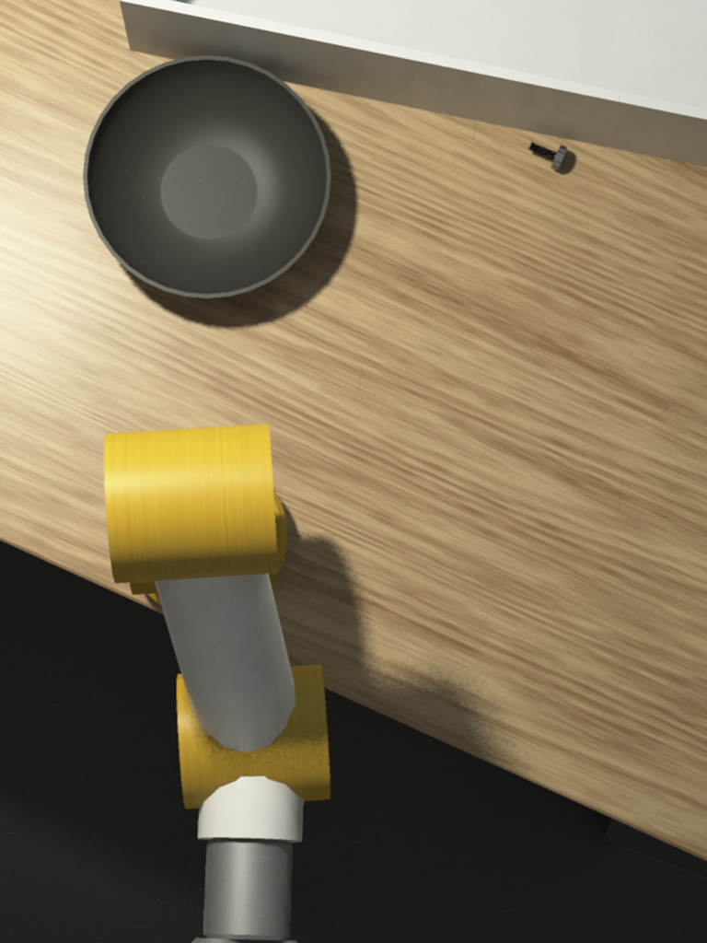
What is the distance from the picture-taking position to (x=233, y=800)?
1480 millimetres

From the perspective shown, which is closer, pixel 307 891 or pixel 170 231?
pixel 170 231

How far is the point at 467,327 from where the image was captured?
5.475 feet

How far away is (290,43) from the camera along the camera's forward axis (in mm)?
1585

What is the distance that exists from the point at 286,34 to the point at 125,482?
0.416m

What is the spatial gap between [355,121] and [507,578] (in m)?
0.365

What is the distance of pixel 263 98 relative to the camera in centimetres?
165.2

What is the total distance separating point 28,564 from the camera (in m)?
2.388

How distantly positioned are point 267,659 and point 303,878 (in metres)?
0.988

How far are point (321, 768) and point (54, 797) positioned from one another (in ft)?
3.085

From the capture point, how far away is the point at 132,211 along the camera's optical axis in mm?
1657

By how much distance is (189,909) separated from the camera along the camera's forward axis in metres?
2.355

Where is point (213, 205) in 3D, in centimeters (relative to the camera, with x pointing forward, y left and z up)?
(166.7, 10.5, 19.9)

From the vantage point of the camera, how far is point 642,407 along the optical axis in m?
1.667

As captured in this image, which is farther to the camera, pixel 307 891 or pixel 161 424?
pixel 307 891

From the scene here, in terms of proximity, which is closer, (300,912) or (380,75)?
(380,75)

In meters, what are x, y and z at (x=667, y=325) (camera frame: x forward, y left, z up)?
(1.675, -0.237, 0.110)

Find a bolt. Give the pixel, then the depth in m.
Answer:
(550,154), 1.672 m
